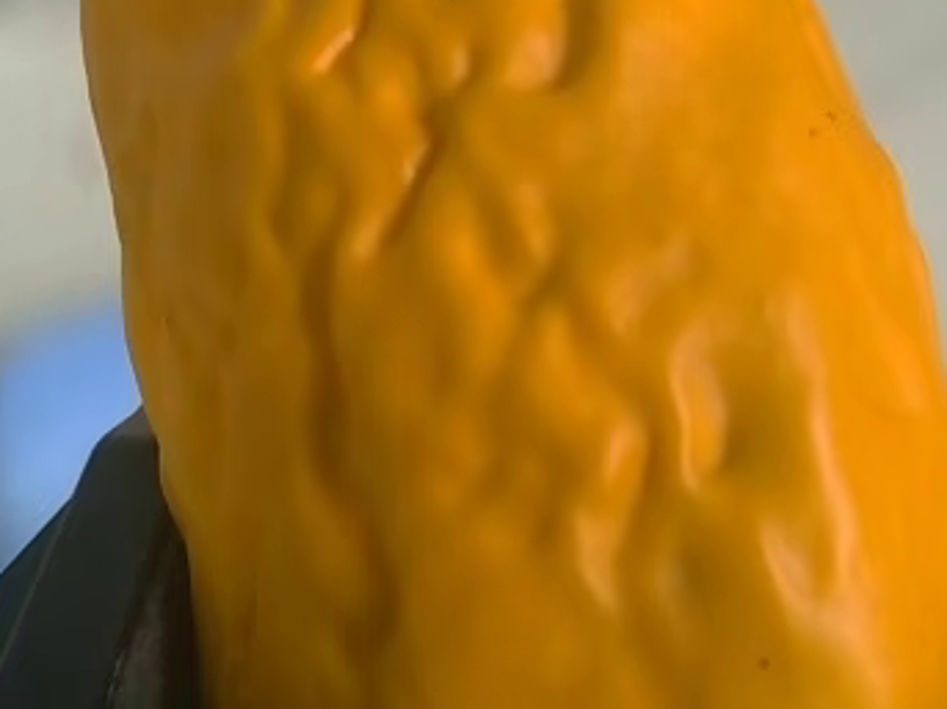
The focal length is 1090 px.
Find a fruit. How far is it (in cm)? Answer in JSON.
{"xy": [534, 329], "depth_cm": 5.6}
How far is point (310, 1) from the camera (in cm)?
6.0
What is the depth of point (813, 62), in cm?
6.3
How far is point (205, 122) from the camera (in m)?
0.06
